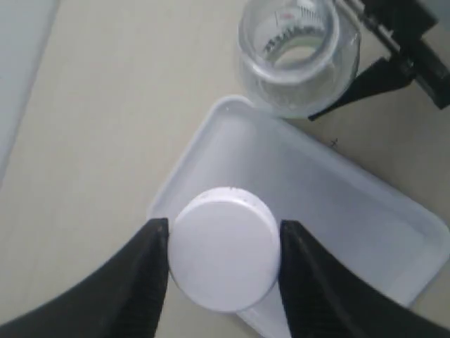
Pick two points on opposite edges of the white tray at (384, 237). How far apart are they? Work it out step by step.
Actual size: about 25.6 cm
Edges: (185, 151), (420, 291)
Size in the image = sqrt((420 - 185)^2 + (291 - 151)^2) = 274 px
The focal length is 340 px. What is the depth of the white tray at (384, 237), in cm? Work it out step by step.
Depth = focal length * actual size / size in the image = 340 * 25.6 / 274 = 31.8 cm
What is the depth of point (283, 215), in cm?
34.7
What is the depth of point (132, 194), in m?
0.403
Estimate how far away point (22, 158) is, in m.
0.455
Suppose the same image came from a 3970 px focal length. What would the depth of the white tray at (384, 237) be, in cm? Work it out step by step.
Depth = focal length * actual size / size in the image = 3970 * 25.6 / 274 = 370.9 cm
